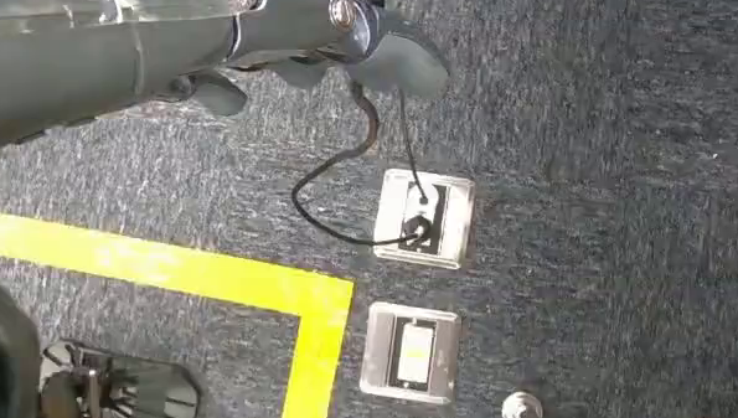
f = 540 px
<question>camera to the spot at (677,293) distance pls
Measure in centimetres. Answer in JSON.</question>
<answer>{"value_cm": 68.8}</answer>
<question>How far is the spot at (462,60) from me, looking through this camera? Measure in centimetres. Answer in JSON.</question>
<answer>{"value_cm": 73.1}</answer>
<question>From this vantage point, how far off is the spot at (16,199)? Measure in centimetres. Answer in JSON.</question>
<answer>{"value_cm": 74.5}</answer>
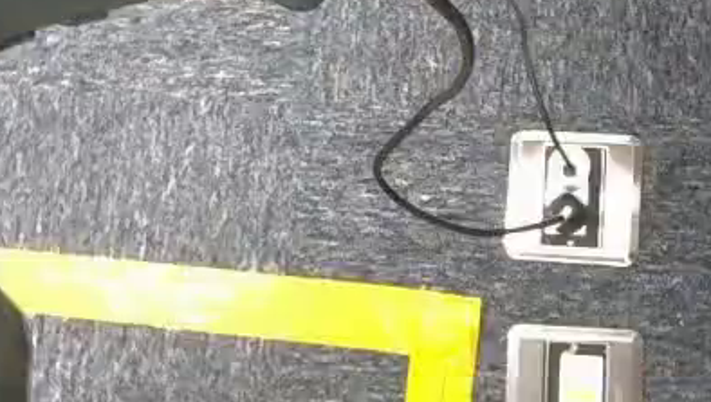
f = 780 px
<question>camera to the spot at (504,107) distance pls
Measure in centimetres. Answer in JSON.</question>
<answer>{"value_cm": 71.9}</answer>
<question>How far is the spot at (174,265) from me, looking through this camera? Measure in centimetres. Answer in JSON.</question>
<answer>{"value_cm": 78.5}</answer>
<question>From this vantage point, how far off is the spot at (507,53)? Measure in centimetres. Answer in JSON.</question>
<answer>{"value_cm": 72.4}</answer>
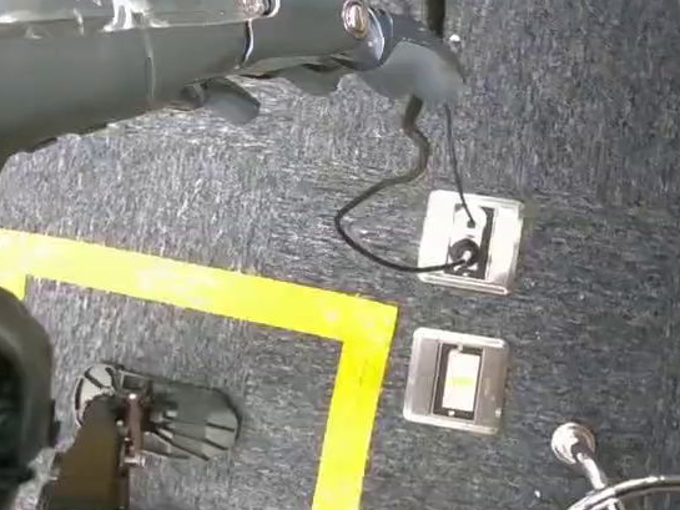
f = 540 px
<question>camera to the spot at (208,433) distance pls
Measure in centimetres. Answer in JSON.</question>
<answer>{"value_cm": 72.3}</answer>
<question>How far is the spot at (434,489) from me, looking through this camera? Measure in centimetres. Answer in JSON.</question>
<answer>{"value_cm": 68.3}</answer>
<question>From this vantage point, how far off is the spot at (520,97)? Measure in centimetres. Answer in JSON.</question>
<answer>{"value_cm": 68.0}</answer>
